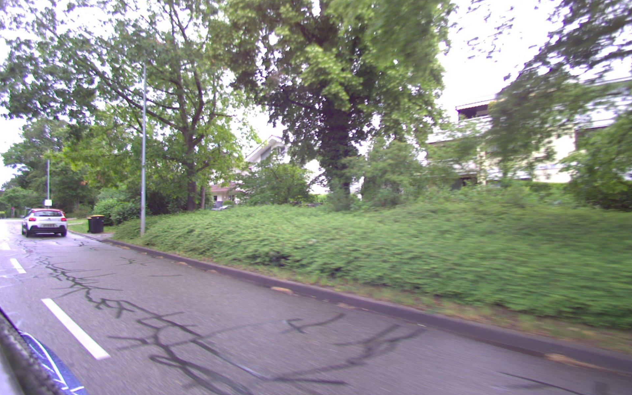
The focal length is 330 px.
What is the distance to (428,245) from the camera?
616cm

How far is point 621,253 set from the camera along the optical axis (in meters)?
4.82

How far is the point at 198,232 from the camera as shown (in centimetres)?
1005

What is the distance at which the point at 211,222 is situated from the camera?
34.8ft

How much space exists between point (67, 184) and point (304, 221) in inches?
1842

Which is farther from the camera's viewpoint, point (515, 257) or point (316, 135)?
point (316, 135)

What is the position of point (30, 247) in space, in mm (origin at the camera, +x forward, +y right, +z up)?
(13094, -11477, -1938)

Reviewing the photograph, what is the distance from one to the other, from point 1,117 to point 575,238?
60.9ft

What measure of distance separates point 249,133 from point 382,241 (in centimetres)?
1794

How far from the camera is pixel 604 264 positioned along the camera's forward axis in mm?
4348

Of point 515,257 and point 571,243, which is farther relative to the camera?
point 571,243

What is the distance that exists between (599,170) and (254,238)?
10137mm

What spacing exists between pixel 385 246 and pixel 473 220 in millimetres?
3276

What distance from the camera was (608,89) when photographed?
4.93 metres

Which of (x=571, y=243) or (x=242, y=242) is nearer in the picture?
(x=571, y=243)

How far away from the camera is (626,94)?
319 inches

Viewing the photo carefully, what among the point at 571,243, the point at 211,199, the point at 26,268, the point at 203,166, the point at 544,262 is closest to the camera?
the point at 544,262

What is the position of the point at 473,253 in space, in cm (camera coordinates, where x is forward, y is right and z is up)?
(561, 266, -92)

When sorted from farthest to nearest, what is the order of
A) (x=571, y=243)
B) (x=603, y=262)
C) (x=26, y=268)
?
(x=26, y=268)
(x=571, y=243)
(x=603, y=262)

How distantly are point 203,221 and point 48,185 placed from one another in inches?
2004

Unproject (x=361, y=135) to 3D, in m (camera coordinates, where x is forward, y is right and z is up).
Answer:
(16.38, 2.28, 2.98)

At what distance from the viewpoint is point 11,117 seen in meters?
13.2

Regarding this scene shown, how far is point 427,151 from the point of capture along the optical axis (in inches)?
512
